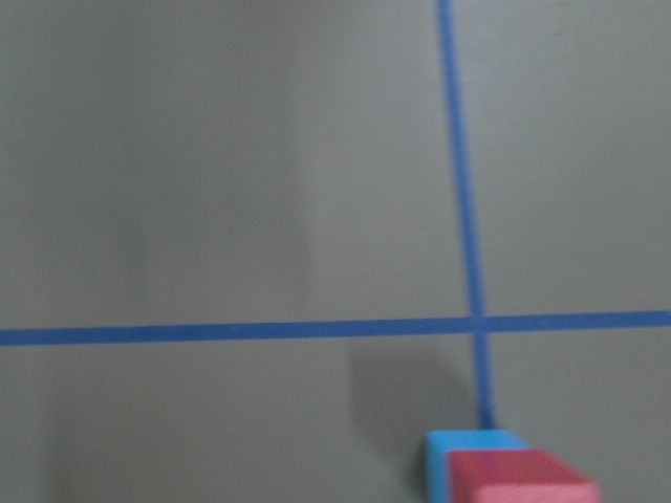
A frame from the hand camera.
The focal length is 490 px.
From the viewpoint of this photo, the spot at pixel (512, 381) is 302 millimetres away.
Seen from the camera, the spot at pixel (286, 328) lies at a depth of 301 millimetres.
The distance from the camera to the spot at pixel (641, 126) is 313 millimetres.
